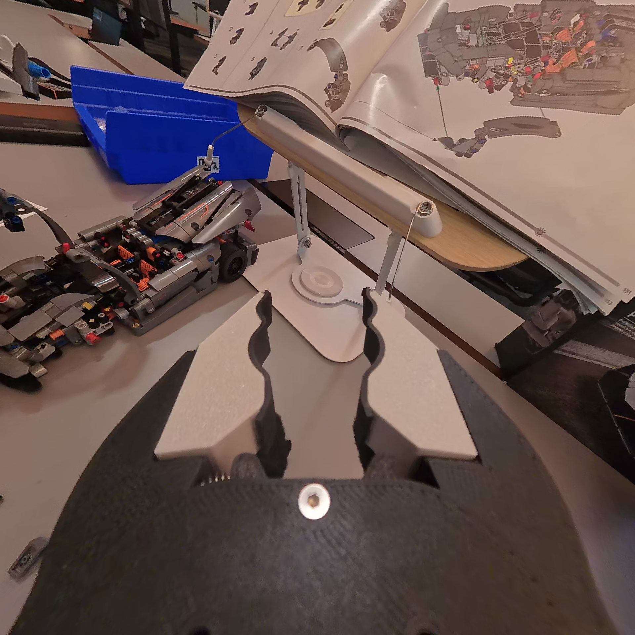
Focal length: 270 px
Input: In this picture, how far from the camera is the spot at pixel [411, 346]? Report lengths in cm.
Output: 9.3 centimetres
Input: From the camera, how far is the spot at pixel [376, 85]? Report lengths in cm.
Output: 20.9 centimetres
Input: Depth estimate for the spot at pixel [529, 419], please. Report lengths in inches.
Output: 12.4 inches
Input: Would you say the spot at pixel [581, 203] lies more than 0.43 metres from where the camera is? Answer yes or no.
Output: No
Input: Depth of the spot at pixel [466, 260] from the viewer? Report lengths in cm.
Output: 19.8 centimetres
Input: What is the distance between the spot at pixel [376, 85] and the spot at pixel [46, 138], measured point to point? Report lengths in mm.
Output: 567 millimetres
